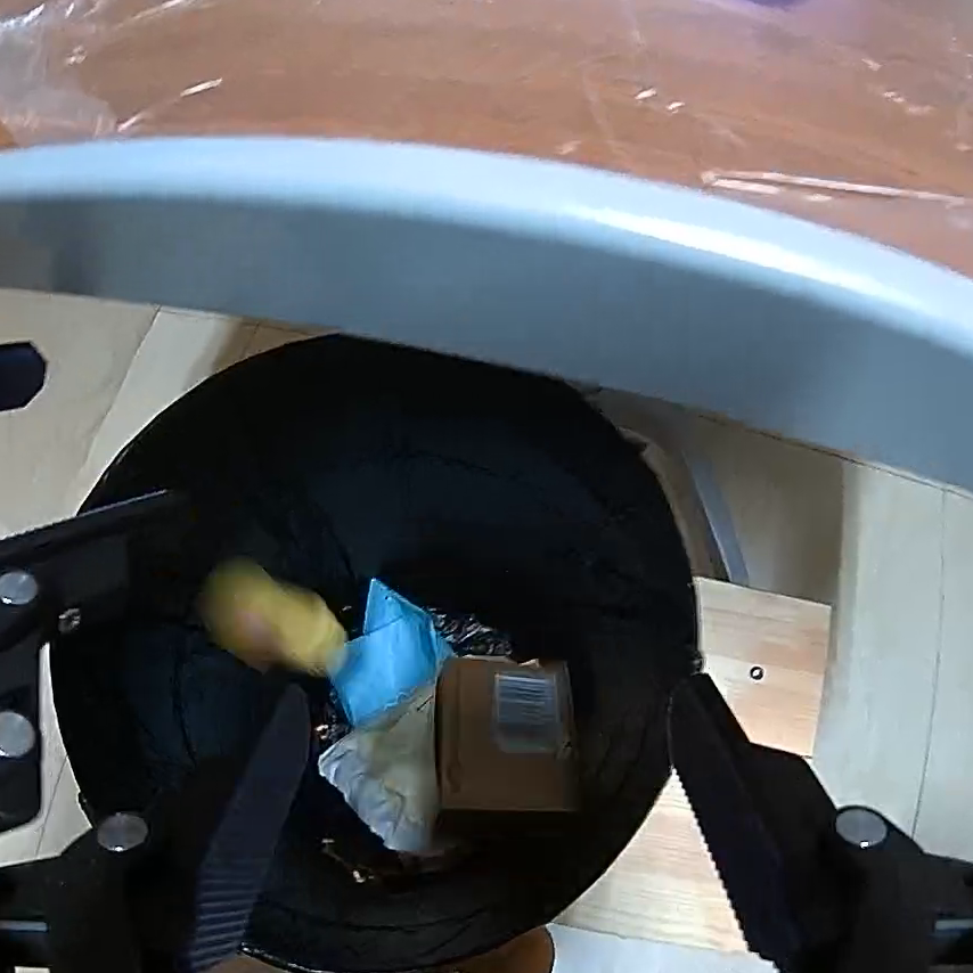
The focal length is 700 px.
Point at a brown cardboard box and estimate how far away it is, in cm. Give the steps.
Location: (504, 714)
Edges: (436, 735), (571, 734)
Span in the image = √((571 - 436)² + (735 - 734)²) = 135 px
True span ≈ 6.2 cm
Distance from the camera = focal length · true span / span in the image = 700 · 6.2 / 135 = 32.1 cm
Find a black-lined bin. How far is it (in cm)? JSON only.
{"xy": [340, 463], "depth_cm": 32.7}
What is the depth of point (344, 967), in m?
0.182
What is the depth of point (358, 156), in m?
0.092
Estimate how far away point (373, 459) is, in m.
0.328
